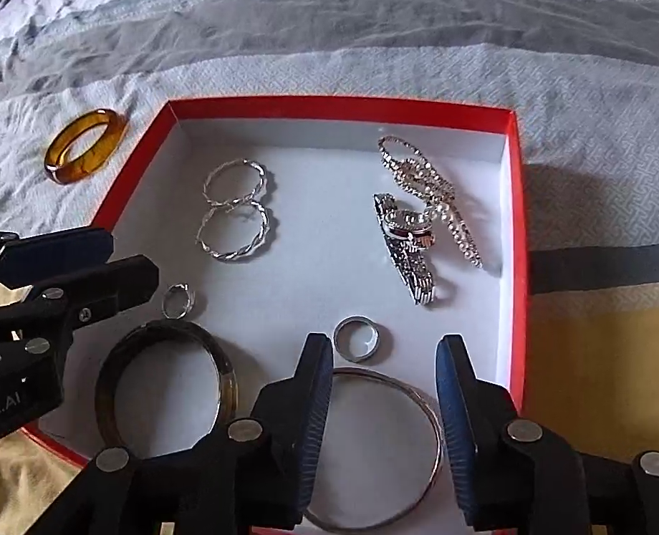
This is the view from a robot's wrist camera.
**Question:** In terms of distance from the camera, does point [31, 129] exceed point [440, 265]?
(A) No
(B) Yes
**Answer:** B

**Question:** Distance of point [31, 129] relative to point [174, 91]?
(A) 167 cm
(B) 77 cm
(C) 36 cm
(D) 17 cm
**Answer:** D

**Question:** closest to cam between point [229, 301] and point [124, 271]?
(A) point [124, 271]
(B) point [229, 301]
**Answer:** A

**Question:** Looking at this photo, what's the depth of point [26, 126]?
(A) 34 cm
(B) 50 cm
**Answer:** A

**Question:** Is point [50, 424] more distant from the camera than 7 cm?
(A) No
(B) Yes
**Answer:** B

**Question:** What's the depth of point [174, 91] in this frame?
(A) 57 cm
(B) 32 cm
(C) 18 cm
(D) 10 cm
**Answer:** B

